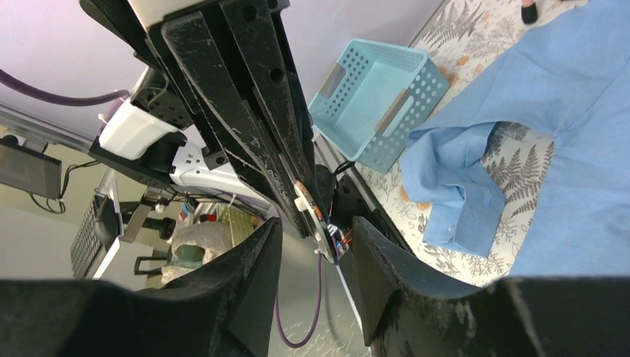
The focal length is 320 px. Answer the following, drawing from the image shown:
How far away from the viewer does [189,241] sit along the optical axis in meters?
0.830

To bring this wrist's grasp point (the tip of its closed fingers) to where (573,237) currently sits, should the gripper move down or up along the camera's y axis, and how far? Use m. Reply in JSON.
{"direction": "down", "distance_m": 0.037}

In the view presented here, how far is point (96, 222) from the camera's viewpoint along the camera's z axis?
2.128ft

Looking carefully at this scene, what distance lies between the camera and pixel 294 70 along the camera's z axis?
20.1 cm

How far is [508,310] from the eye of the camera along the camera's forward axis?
0.032 meters

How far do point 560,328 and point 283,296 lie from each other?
2.321 feet

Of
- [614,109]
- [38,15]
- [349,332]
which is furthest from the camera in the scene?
[38,15]

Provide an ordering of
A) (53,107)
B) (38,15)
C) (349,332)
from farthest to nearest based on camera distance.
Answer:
(53,107)
(38,15)
(349,332)

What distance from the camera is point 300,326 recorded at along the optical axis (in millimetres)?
605

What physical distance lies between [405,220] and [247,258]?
1.465 ft

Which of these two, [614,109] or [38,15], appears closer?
[614,109]

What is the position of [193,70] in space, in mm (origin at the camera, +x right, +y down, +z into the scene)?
(-62, -56, 159)

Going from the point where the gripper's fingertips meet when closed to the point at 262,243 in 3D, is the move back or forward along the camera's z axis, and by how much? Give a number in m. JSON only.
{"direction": "back", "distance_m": 0.044}

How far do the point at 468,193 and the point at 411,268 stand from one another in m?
0.327

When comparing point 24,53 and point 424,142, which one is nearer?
point 424,142

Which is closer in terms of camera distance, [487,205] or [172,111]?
[172,111]

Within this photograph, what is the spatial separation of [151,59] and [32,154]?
0.453m

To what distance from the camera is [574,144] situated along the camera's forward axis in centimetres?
35.1

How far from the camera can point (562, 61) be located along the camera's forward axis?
399 millimetres

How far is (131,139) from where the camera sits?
0.415m

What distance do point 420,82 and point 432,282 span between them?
1.634 ft

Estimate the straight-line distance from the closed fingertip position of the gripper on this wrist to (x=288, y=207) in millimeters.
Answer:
21

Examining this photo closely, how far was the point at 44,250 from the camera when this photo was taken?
2.078 metres

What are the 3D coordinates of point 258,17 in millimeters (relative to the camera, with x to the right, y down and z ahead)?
(-30, -83, 161)

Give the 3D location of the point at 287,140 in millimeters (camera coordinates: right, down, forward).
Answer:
(-16, -21, 165)

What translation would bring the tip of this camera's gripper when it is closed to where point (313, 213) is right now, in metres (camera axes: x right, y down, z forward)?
(-0.002, -0.003, 0.008)

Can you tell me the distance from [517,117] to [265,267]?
1.305 ft
